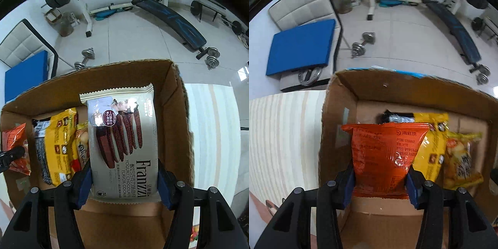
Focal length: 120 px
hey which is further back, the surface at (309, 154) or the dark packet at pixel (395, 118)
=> surface at (309, 154)
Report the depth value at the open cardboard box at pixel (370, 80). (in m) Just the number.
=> 0.116
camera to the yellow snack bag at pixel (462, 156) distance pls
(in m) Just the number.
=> 0.143
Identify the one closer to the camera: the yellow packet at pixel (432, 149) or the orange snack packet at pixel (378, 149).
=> orange snack packet
